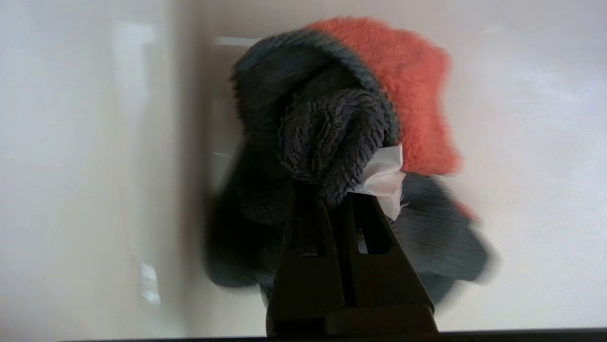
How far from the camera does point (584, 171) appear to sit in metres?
0.17

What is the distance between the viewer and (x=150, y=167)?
158 millimetres

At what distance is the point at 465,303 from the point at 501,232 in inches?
1.95

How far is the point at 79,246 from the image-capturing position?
164 millimetres

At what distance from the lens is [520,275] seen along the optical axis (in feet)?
0.62

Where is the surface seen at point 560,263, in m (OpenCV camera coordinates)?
(0.162, 0.058, 0.191)

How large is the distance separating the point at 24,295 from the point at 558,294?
324mm

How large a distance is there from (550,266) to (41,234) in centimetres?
29.8

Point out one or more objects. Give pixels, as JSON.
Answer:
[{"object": "towel", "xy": [332, 128]}]

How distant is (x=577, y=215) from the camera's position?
0.18 meters

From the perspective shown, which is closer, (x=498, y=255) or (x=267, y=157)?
(x=267, y=157)

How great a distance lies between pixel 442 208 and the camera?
0.14 m

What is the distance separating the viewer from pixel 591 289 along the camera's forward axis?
201mm

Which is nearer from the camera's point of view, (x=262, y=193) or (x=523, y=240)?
(x=262, y=193)

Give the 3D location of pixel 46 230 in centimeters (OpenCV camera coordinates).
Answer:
(-13.8, 3.1, 16.1)

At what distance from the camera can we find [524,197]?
0.17m

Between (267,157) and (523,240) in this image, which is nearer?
(267,157)

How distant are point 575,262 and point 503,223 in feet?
0.22
